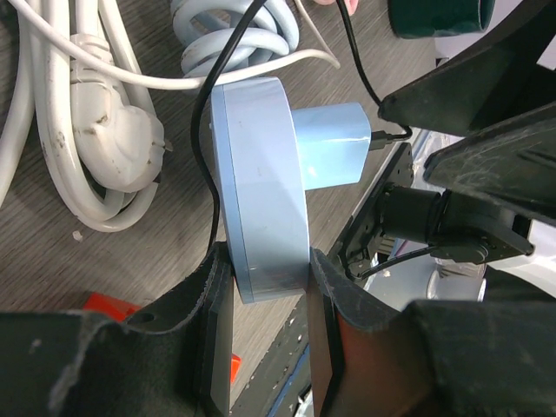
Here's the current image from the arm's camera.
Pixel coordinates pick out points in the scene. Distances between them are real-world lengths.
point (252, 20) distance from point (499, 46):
13.3 cm
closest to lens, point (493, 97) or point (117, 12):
point (117, 12)
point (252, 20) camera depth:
14.0 cm
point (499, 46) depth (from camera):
17.8 cm
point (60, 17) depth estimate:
11.1 cm
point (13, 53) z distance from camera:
12.4 cm
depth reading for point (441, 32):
34.8 cm
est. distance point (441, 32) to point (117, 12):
33.5 cm
